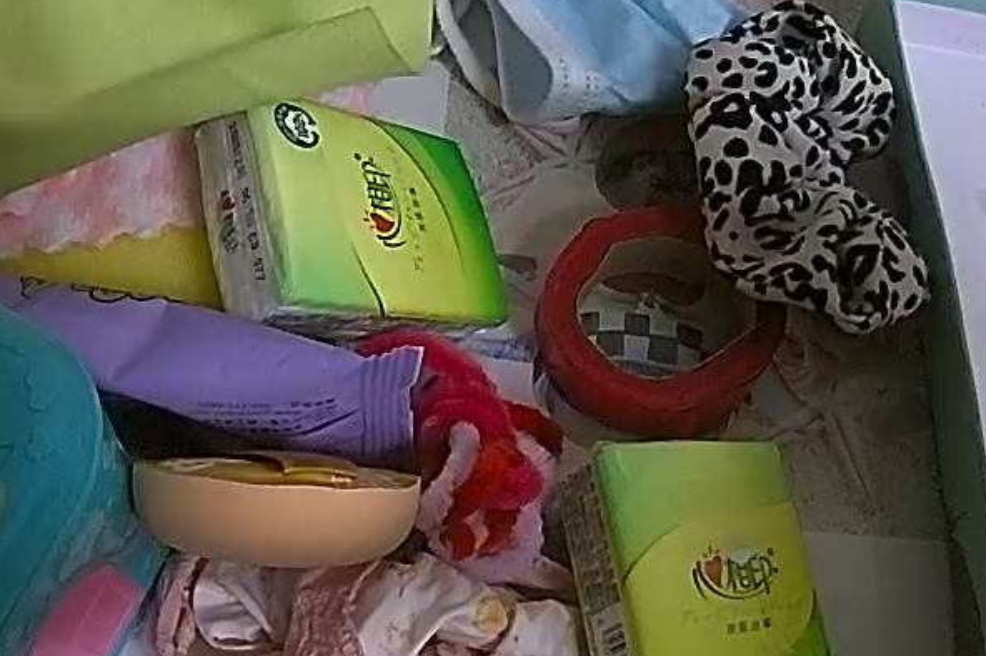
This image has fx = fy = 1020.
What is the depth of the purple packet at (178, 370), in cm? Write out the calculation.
Real span ≈ 2.0 cm
Endpoints: (170, 412), (191, 305)
Span in the image = √((191 − 170)² + (412 − 305)²) = 109 px
Depth = focal length × real span ÷ span in the image = 1020 × 2.0 ÷ 109 = 18.7 cm
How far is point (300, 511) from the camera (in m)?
0.16
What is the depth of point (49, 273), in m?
0.21
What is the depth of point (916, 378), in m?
0.23
